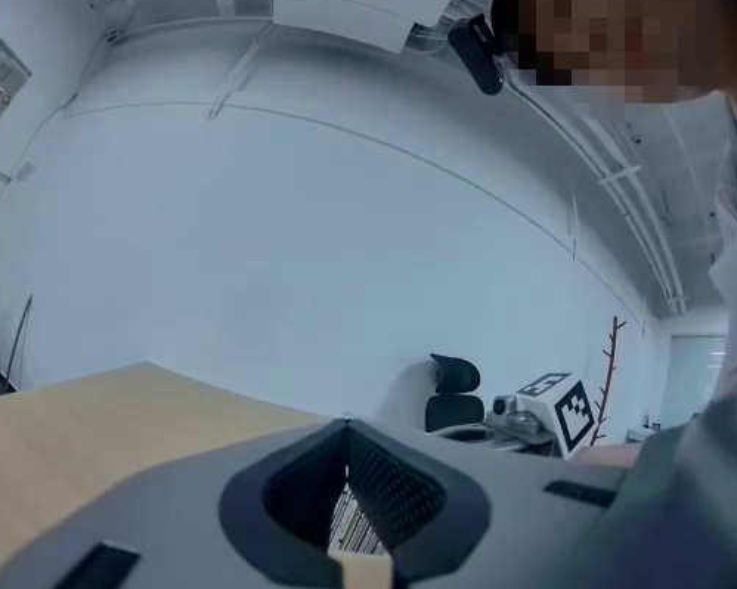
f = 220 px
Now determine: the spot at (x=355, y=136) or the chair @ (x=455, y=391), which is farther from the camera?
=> The spot at (x=355, y=136) is the farther one.
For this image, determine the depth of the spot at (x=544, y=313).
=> Around 123.5cm.
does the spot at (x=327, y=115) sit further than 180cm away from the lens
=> Nope
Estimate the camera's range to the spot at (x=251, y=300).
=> I'd estimate 81.3cm.
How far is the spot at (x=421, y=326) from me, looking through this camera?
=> Looks like 99.2cm.
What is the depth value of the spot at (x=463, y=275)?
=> About 108.2cm from the camera.
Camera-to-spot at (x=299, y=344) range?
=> Its depth is about 84.3cm.
